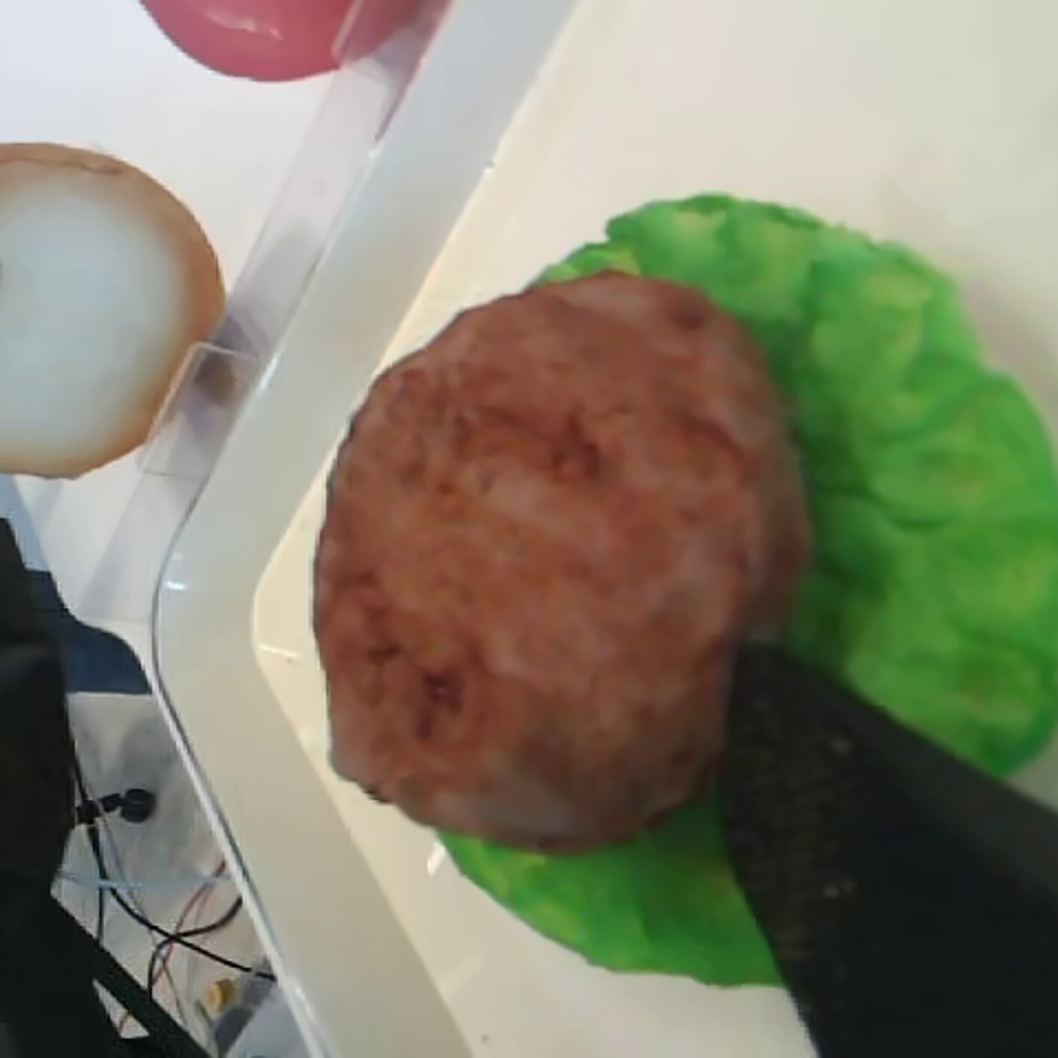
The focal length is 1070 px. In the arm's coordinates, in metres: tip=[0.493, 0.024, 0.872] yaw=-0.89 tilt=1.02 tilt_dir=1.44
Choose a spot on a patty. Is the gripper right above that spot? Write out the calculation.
Patty: at (558, 554)
Going straight down, the gripper lands at: (514, 725)
Gap right in the picture ≈ 0.008 m
Gap up in the picture ≈ 0.021 m
Picture right, in the arm's axes = (cos(yaw), sin(yaw)) = (cos(-0.89), sin(-0.89)) = (0.629, -0.777)
Picture up, in the arm's axes = (-sin(yaw), cos(yaw)) = (0.777, 0.629)
Move = gap right × picture right + gap up × picture up = 0.008 × (0.629, -0.777) + 0.021 × (0.777, 0.629) = (0.021, 0.007) m
New position = tip + move = (0.493, 0.024) + (0.021, 0.007) = (0.514, 0.031) m
Length of the move = √(0.021² + 0.007²) = 0.022 m
Lined up (within 0.02 m)? 0.022 ≥ 0.02, so no
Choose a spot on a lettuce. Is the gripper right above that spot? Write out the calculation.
Lettuce: at (911, 554)
Going straight down, the gripper lands at: (514, 725)
Gap right in the picture ≈ 0.035 m
Gap up in the picture ≈ 0.021 m
Picture right, in the arm's axes = (cos(yaw), sin(yaw)) = (cos(-0.89), sin(-0.89)) = (0.629, -0.777)
Picture up, in the arm's axes = (-sin(yaw), cos(yaw)) = (0.777, 0.629)
Move = gap right × picture right + gap up × picture up = 0.035 × (0.629, -0.777) + 0.021 × (0.777, 0.629) = (0.038, -0.014) m
New position = tip + move = (0.493, 0.024) + (0.038, -0.014) = (0.531, 0.010) m
Length of the move = √(0.038² + (-0.014)²) = 0.040 m
Lined up (within 0.02 m)? 0.040 ≥ 0.02, so no
